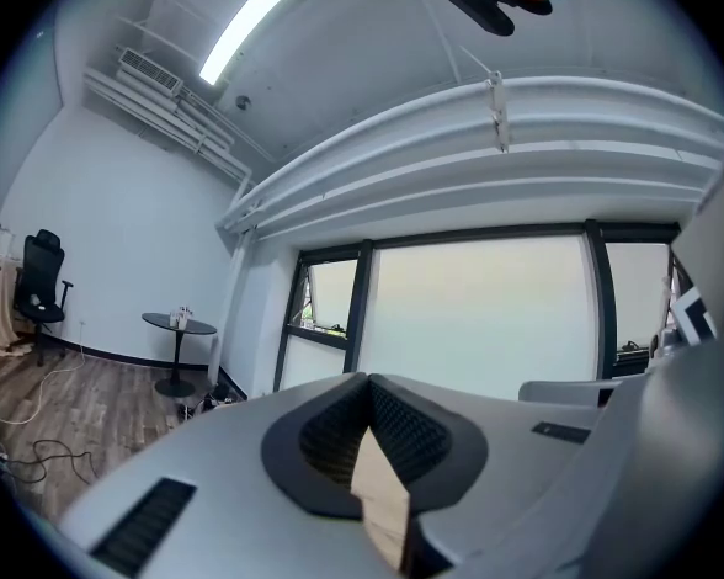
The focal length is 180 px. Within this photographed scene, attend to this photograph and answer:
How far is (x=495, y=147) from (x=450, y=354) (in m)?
1.157

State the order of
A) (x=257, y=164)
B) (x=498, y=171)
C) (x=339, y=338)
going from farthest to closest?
1. (x=257, y=164)
2. (x=339, y=338)
3. (x=498, y=171)

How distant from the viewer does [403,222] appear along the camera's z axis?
3.770 feet

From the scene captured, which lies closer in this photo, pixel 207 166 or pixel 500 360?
pixel 500 360

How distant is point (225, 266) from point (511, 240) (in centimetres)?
289.2

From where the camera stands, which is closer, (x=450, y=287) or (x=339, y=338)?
(x=450, y=287)

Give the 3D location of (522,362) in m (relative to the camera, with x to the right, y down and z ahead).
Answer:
(0.880, 0.418, 0.800)

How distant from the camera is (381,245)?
1.460 metres

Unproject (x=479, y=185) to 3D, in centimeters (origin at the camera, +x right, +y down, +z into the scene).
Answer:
(66.4, -58.2, 84.9)

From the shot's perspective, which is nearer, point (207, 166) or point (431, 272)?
point (431, 272)

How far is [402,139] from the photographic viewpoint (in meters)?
0.784

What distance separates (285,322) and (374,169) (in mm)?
1587

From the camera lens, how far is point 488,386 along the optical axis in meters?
0.872

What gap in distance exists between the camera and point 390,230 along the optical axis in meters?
1.295

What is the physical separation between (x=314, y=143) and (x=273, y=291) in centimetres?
169.9

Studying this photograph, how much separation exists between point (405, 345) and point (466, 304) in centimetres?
47.1

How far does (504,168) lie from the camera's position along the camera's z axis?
75.3 centimetres

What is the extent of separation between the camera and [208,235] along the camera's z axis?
1.844m

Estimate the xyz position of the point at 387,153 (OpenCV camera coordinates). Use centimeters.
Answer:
(13.3, -72.7, 84.4)

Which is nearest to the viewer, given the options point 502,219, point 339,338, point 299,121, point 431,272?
point 502,219

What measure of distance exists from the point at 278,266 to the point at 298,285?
11.04 inches

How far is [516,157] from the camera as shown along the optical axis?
65.9 centimetres

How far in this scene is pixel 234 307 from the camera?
1.950m
